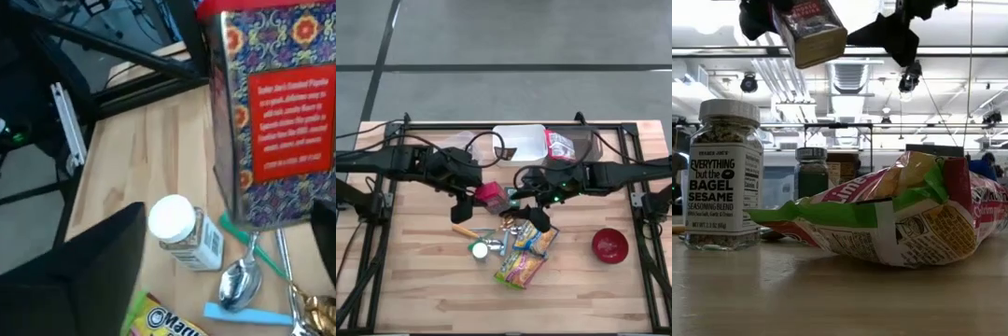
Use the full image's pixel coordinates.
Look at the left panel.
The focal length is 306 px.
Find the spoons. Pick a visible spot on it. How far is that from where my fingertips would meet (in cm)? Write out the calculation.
Where the fingertips would meet: at (237, 217), depth ~ 10.9 cm
Spoons: at (239, 274), depth ~ 32.0 cm
Ahead = object depth - fingertip depth = 32.0 - 10.9 = 21.1 cm
Right of the fingertips ~ 2.3 cm
Down from the fingertips ~ 9.6 cm
Distance = sqrt(ahead**2 + right**2 + down**2) = sqrt(21.1**2 + 2.3**2 + 9.6**2) = 23.3 cm
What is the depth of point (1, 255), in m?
1.714
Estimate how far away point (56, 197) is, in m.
1.842
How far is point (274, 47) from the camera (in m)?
0.092
